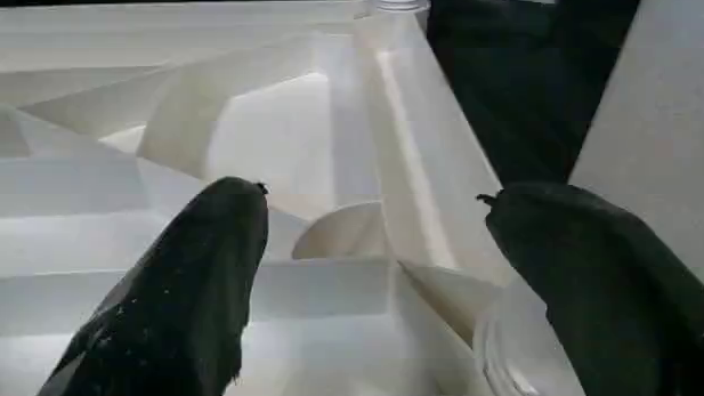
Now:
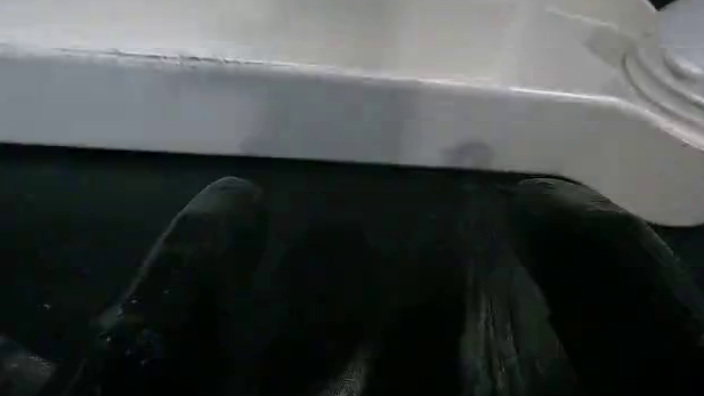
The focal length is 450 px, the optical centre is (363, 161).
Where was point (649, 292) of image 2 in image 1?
on the gripper
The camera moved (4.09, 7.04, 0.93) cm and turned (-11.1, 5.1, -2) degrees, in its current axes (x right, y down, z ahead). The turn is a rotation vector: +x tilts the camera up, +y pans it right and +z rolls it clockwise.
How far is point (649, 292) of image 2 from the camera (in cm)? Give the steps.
Same point in image 1: it moves with the camera, so can't triangulate
Depth: about 6.5 cm
